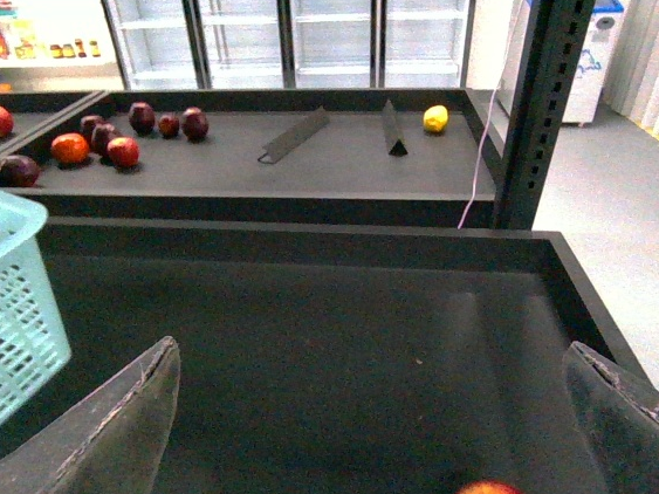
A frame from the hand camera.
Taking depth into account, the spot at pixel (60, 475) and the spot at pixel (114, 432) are 1.1 cm apart.
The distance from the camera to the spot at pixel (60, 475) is 6.3 cm.
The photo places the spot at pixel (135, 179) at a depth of 114.7 cm.
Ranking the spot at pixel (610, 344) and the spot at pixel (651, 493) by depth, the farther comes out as the spot at pixel (610, 344).
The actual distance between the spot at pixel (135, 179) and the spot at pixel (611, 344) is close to 104.9 cm.
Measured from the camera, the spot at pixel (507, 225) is 79.6 cm away.
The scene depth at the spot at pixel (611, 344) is 55.4 cm.
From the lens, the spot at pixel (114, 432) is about 7.3 cm away.
